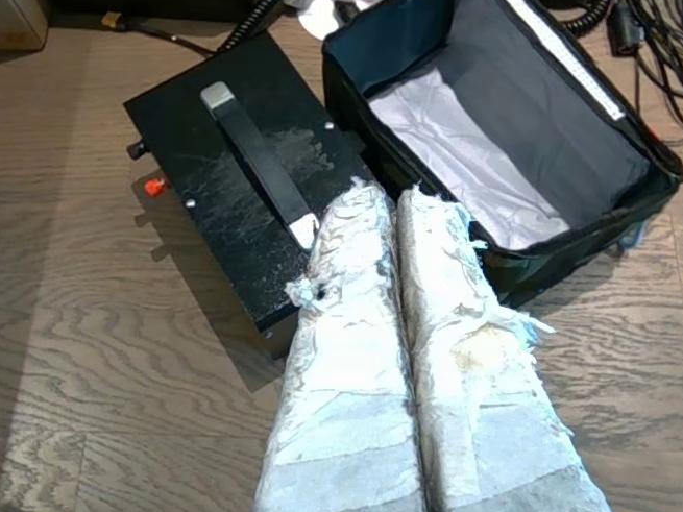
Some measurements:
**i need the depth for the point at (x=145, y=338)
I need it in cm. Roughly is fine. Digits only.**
71

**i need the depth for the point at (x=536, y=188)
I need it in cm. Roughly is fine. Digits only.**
77

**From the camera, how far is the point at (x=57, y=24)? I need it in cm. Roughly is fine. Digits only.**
85

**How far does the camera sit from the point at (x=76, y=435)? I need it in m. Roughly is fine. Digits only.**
0.68

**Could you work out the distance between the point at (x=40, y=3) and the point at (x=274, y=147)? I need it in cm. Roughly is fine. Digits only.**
42

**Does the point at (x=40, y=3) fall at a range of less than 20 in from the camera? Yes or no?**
No

